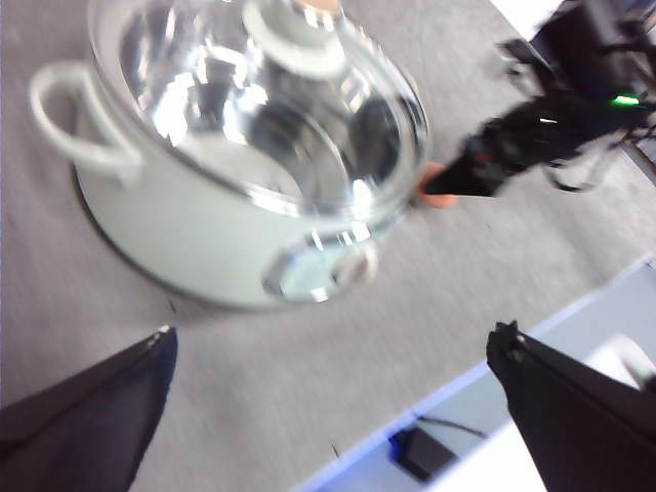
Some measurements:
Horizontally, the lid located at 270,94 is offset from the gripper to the left.
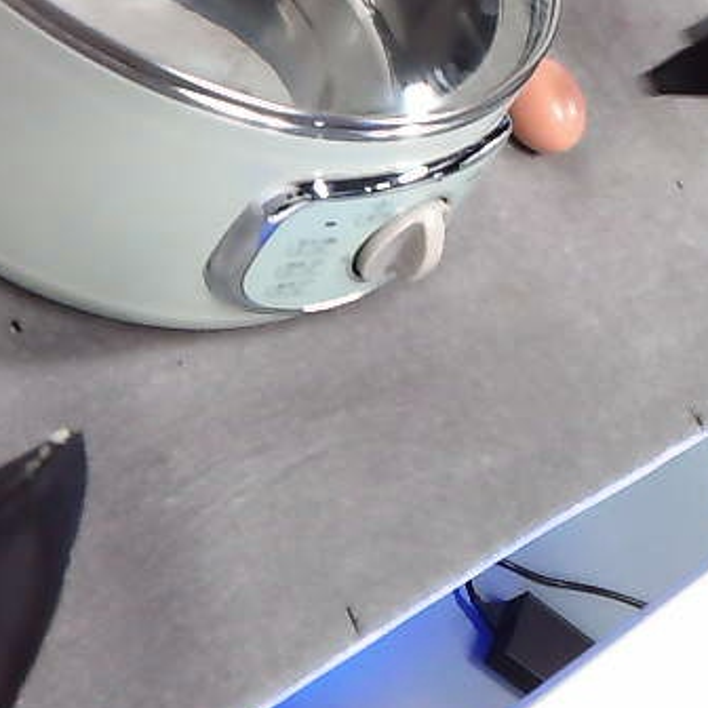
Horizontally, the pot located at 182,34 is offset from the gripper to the left.
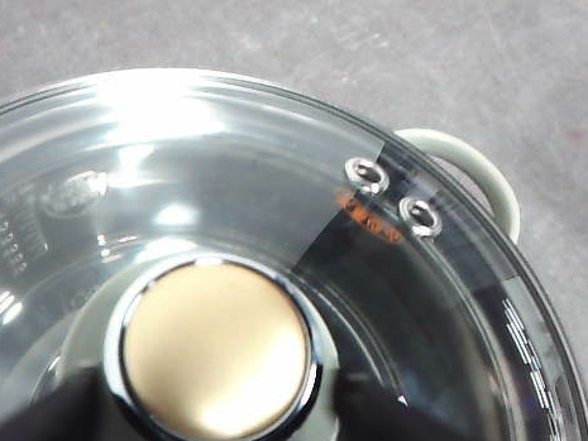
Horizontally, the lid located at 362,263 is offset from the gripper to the right.
